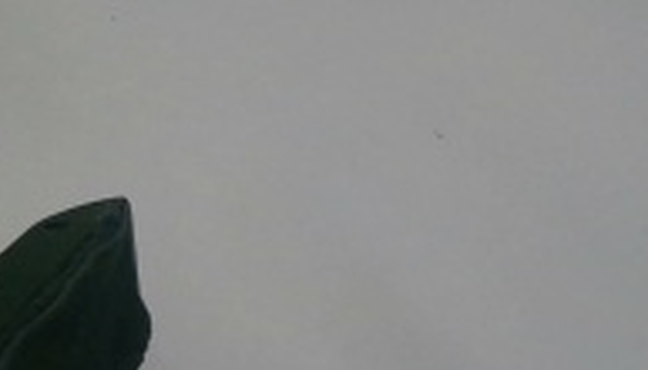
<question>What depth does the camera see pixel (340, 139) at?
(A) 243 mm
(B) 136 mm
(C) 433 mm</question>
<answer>(A) 243 mm</answer>
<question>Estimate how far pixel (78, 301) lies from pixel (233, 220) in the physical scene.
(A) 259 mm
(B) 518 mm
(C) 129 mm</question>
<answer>(C) 129 mm</answer>
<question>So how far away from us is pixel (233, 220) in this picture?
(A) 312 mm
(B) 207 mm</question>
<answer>(B) 207 mm</answer>
